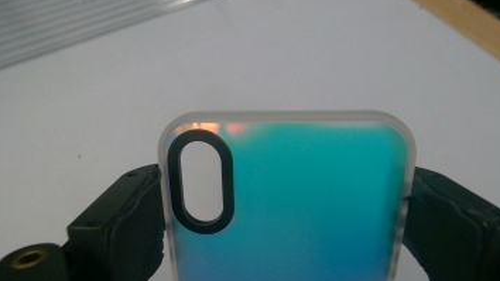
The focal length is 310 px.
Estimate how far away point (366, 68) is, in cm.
27.3
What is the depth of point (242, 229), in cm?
9.1
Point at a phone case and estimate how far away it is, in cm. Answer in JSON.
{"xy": [283, 267], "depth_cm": 9.4}
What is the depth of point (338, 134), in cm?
8.2
